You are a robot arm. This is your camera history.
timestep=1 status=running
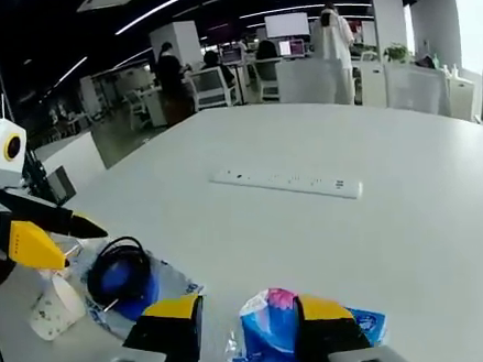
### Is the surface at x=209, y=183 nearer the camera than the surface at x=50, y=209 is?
no

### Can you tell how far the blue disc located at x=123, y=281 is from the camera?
approx. 266mm

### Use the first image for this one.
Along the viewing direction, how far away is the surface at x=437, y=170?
approx. 365mm

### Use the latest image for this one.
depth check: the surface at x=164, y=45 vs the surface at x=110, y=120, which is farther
the surface at x=110, y=120

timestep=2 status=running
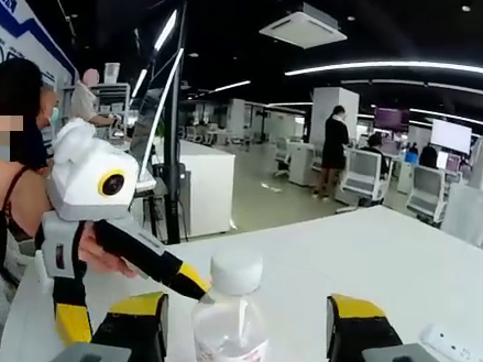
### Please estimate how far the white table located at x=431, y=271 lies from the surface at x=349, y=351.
approx. 546mm

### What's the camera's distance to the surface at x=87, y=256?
approx. 210mm

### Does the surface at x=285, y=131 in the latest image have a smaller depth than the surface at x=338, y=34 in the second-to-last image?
no

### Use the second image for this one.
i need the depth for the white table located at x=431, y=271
approx. 381mm

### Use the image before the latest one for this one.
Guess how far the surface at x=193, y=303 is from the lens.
approx. 94mm

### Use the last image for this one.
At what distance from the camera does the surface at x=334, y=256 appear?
approx. 473mm

